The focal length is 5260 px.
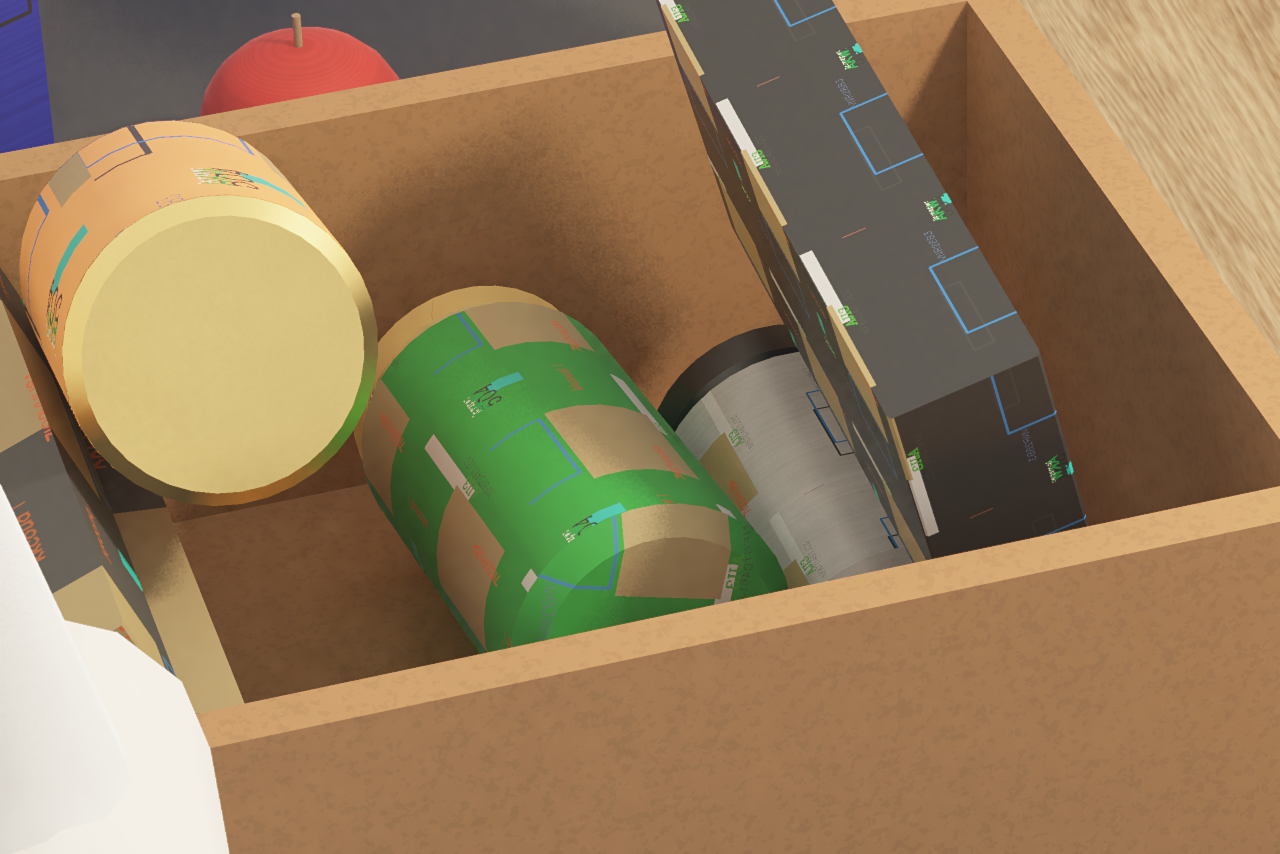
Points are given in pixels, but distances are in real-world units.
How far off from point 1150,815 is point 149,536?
0.251m

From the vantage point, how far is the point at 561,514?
1259 millimetres

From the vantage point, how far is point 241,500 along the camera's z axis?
1.233 meters

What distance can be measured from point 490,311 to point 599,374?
0.142 ft

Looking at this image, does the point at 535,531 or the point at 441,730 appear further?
the point at 535,531

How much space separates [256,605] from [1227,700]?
28.7 centimetres

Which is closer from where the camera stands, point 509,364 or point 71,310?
point 71,310

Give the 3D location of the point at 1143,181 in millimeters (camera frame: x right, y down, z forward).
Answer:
(127, -62, 1329)

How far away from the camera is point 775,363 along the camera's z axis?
1.350 m

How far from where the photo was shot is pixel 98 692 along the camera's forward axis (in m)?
1.001

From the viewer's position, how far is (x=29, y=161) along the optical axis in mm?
1356

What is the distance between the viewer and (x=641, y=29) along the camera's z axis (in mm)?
1636

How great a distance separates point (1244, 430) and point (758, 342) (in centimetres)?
15.7

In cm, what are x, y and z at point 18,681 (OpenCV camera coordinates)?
(-11.1, 4.6, 94.4)

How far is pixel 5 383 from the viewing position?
4.143 feet

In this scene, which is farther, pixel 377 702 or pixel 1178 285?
pixel 1178 285

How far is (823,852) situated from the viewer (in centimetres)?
122.2
